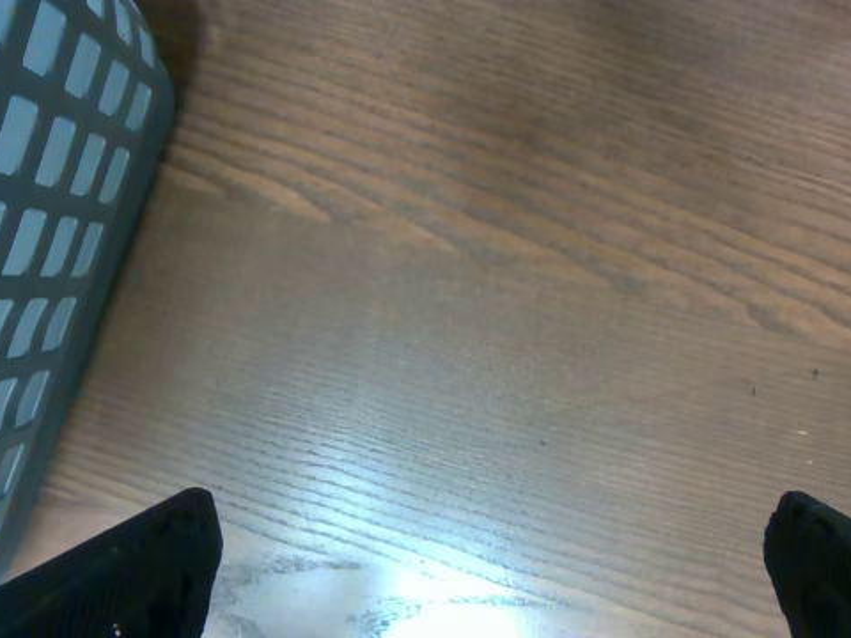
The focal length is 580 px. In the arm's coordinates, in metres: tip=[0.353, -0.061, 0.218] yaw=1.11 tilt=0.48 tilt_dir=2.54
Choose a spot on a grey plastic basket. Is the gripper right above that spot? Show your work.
Grey plastic basket: pixel (46, 100)
Going straight down, the gripper lands at: (459, 386)
Gap right in the picture ≈ -0.151 m
Gap up in the picture ≈ 0.113 m
Picture right, in the arm's axes = (cos(yaw), sin(yaw)) = (cos(1.11), sin(1.11)) = (0.445, 0.896)
Picture up, in the arm's axes = (-sin(yaw), cos(yaw)) = (-0.896, 0.445)
Move = gap right × picture right + gap up × picture up = -0.151 × (0.445, 0.896) + 0.113 × (-0.896, 0.445) = (-0.168, -0.085) m
Target = tip + move = (0.353, -0.061) + (-0.168, -0.085) = (0.185, -0.146) m
Distance to move = √((-0.168)² + (-0.085)²) = 0.188 m
Lined up (within 0.02 m)? 0.188 ≥ 0.02, so no
